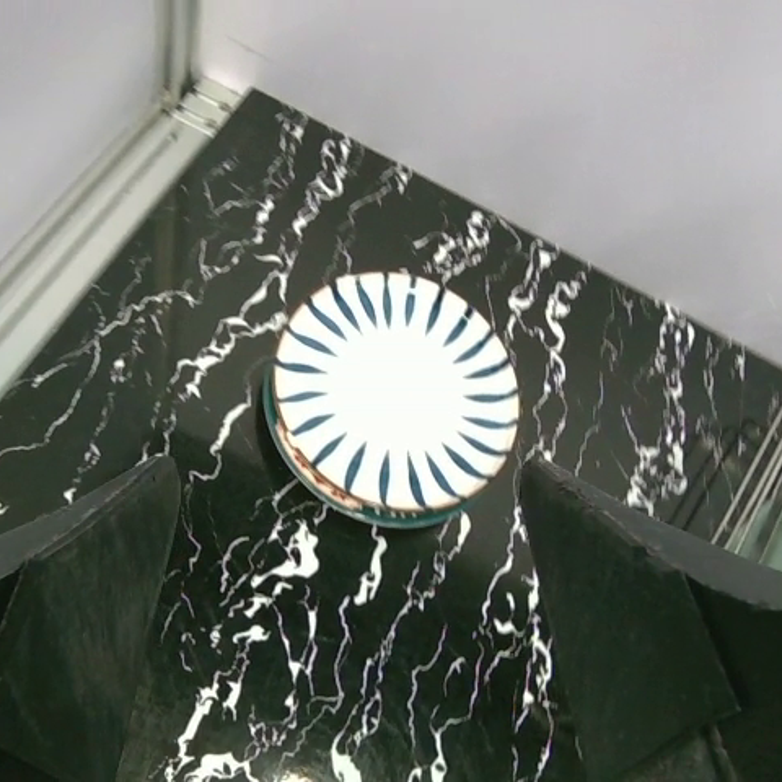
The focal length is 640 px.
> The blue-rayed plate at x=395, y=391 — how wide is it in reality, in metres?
approx. 0.199 m
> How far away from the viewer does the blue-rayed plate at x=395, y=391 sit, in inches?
approx. 20.0 in
